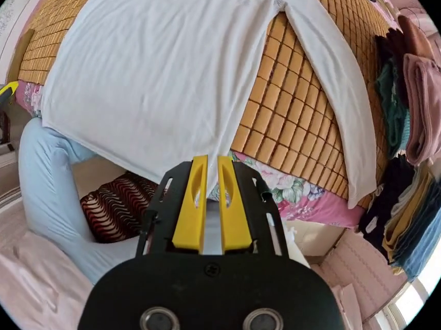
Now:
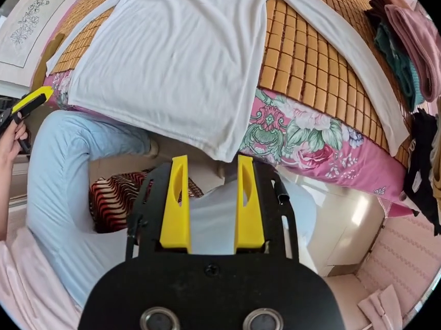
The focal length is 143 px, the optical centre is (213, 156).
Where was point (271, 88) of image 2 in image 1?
[241, 151]
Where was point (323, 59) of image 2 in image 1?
[307, 113]
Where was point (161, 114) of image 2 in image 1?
[136, 161]
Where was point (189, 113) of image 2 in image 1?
[162, 166]
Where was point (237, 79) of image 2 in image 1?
[207, 141]
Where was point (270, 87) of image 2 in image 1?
[240, 150]
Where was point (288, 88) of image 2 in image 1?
[258, 150]
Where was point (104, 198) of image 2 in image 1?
[95, 217]
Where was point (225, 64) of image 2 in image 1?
[197, 121]
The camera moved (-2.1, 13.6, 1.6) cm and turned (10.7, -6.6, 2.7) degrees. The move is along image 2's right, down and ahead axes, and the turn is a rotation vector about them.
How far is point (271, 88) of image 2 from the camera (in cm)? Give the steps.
Match in image 1: (241, 151)
Lens distortion: too large to triangulate
Estimated depth ≈ 19.9 cm
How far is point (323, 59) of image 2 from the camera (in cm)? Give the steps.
Match in image 1: (307, 113)
Lens distortion: too large to triangulate
Estimated depth ≈ 18.3 cm
